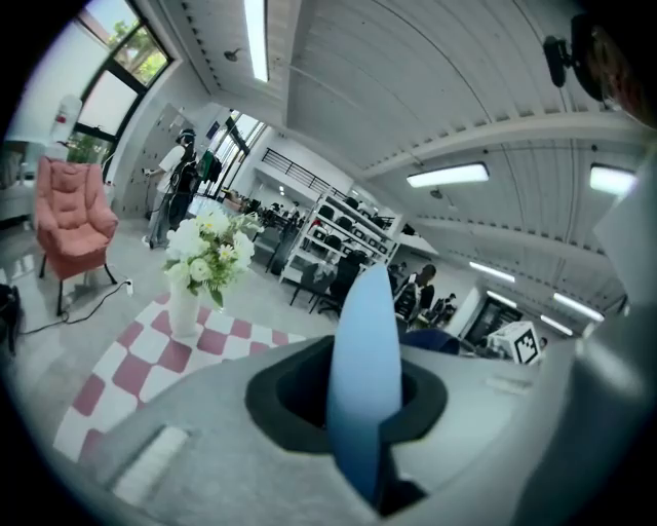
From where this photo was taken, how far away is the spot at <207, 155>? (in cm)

Approx. 265.5 cm

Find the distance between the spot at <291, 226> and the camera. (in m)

Approx. 4.397 m

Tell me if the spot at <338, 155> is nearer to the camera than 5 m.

Yes

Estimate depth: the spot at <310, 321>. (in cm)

Approx. 207.5 cm

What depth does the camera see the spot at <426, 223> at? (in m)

Approx. 3.598 m

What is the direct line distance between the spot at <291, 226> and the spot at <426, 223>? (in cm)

Approx. 372.9 cm

